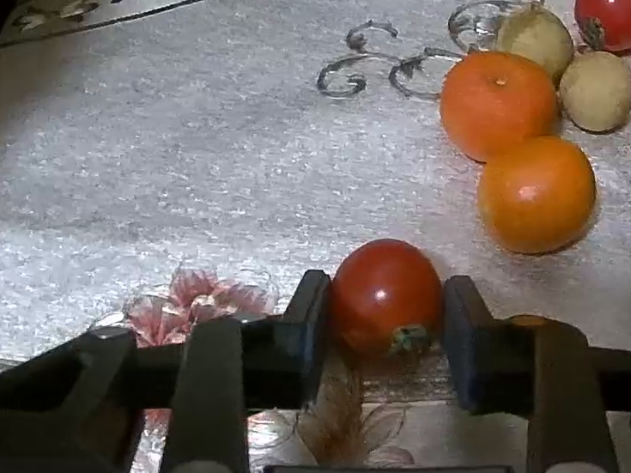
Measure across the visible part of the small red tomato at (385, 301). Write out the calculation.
Real size: about 2.6 cm
Edge pixels: (385, 239), (385, 354)
Size in the image = 354 - 239 = 115 px
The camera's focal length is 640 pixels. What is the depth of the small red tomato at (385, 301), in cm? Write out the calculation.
Depth = focal length * real size / size in the image = 640 * 2.6 / 115 = 14.5 cm
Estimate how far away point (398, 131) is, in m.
0.203
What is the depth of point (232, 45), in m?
0.234
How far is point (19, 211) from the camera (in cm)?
18.9
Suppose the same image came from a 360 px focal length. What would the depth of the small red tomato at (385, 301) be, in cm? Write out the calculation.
Depth = focal length * real size / size in the image = 360 * 2.6 / 115 = 8.1 cm
